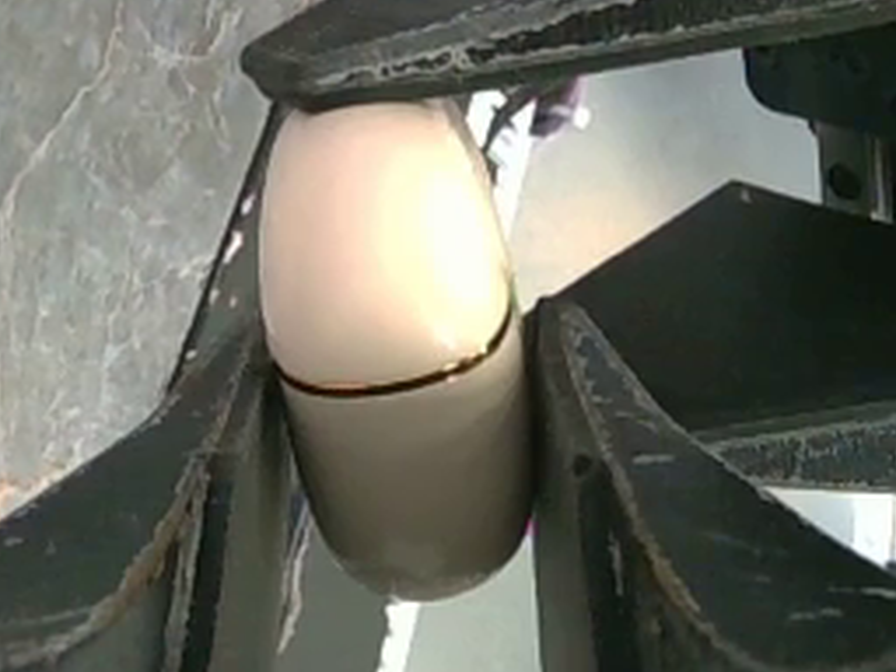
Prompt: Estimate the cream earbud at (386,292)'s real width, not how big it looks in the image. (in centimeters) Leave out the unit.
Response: 2.2

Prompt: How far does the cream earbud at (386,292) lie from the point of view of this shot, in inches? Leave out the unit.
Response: 4.6

